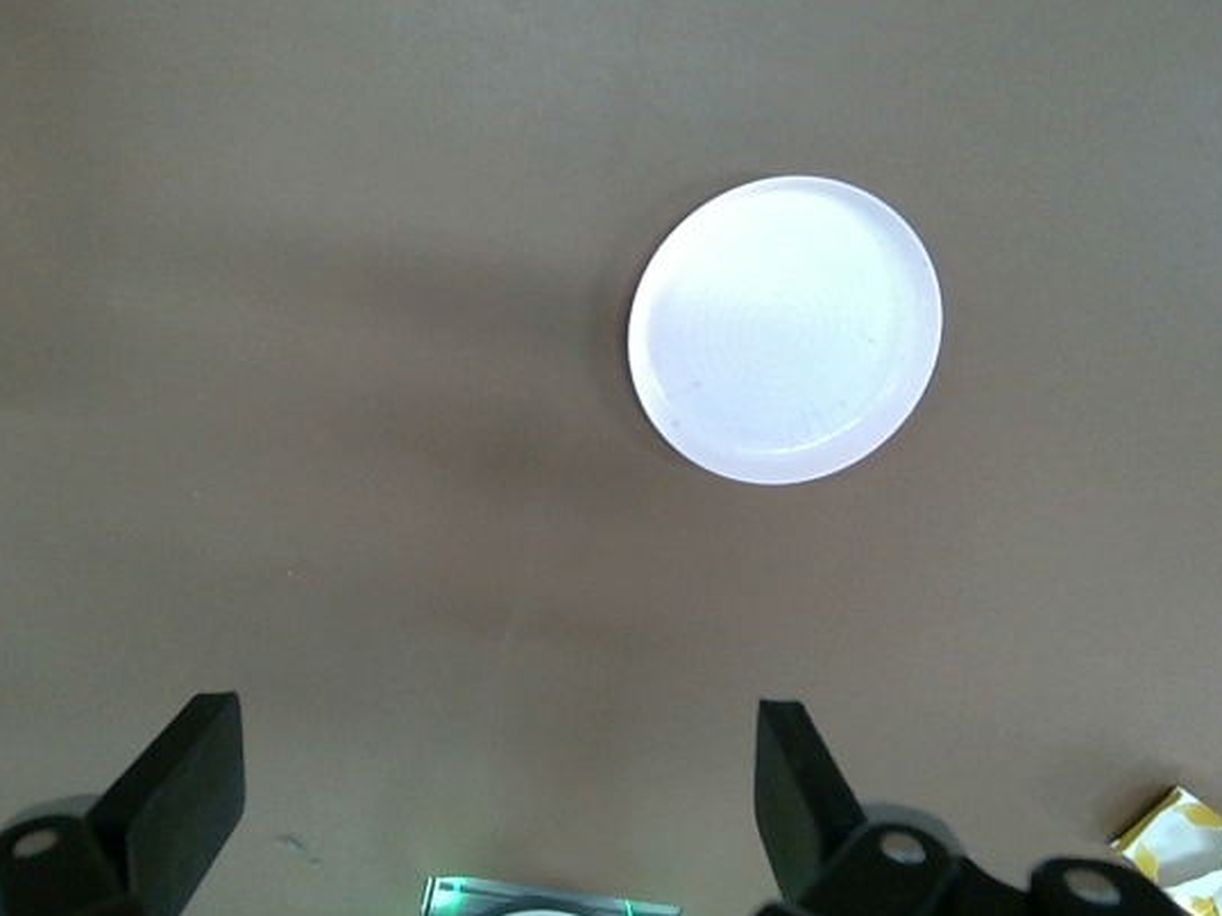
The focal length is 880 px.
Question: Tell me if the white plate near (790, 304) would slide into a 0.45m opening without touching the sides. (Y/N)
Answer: Y

